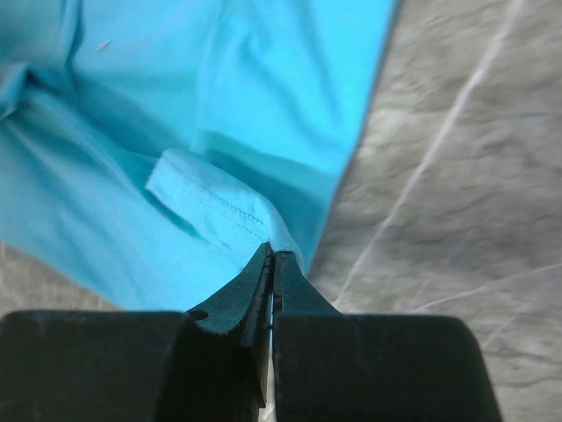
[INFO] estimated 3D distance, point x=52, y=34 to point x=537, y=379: 32.8 cm
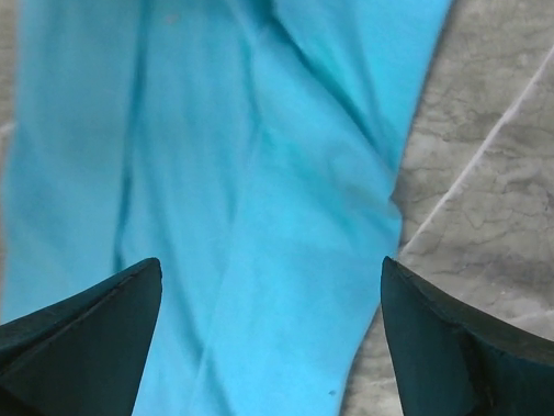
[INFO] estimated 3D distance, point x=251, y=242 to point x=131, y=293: 11.5 cm
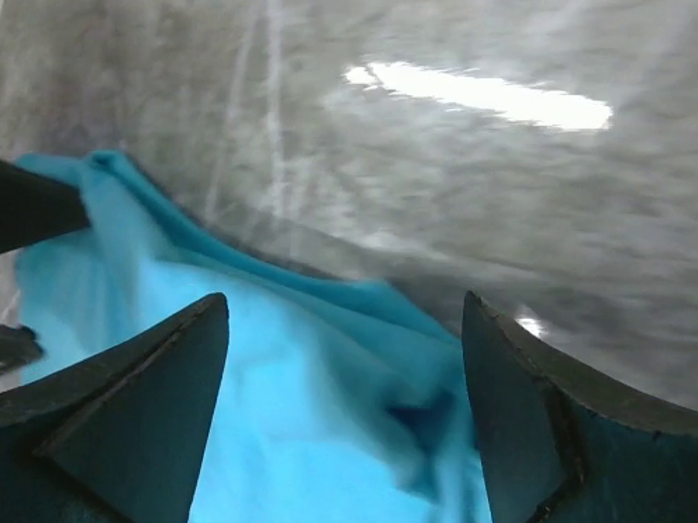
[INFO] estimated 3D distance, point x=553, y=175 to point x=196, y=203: 14.9 cm
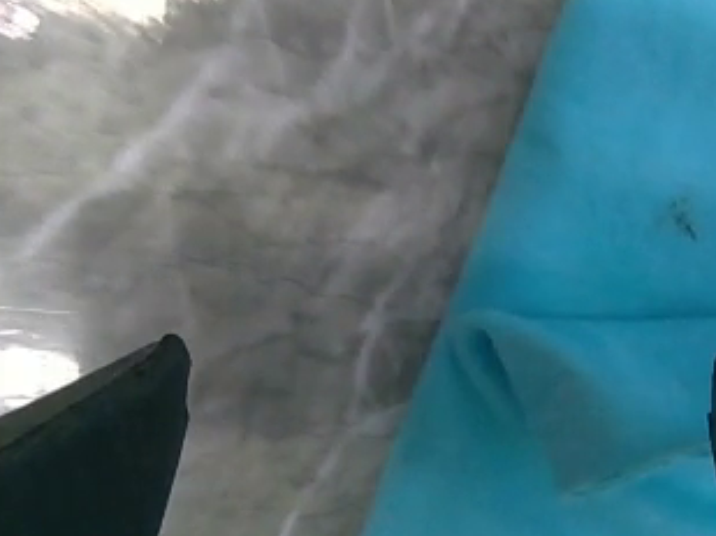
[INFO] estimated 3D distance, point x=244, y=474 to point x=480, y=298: 6.1 cm
